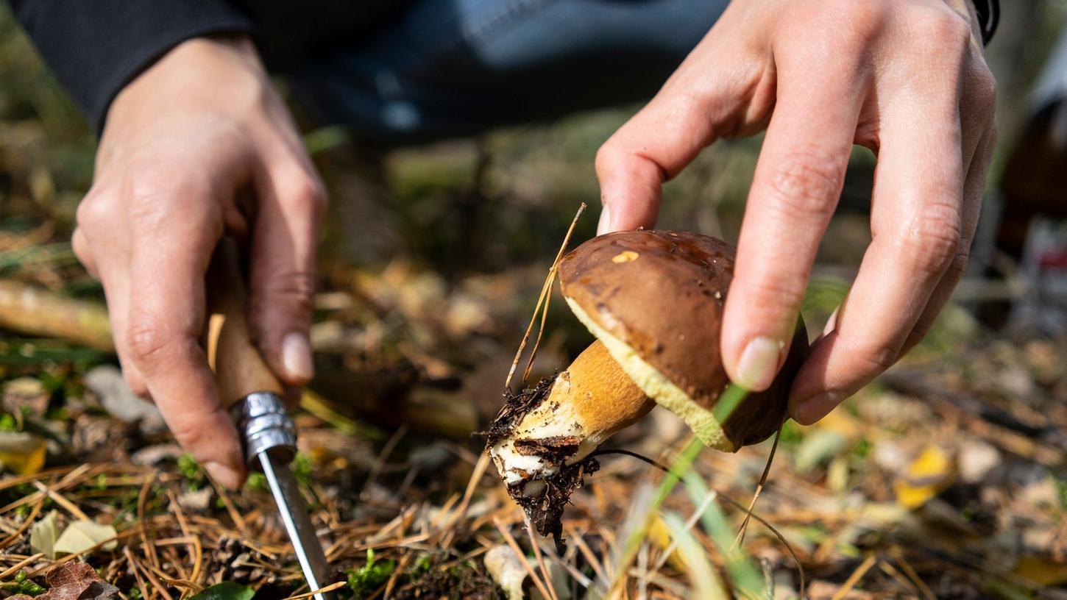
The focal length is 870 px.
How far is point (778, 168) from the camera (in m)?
0.207
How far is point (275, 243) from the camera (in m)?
0.283
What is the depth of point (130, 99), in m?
0.293
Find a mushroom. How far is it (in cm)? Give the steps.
Location: (632, 365)
Edge pixels: (510, 493), (731, 249)
Size in pixels = √((731 - 510)² + (493 - 249)²) = 329 px
Actual size ≈ 8.2 cm
Depth = focal length × actual size / size in pixels = 870 × 8.2 / 329 = 21.7 cm
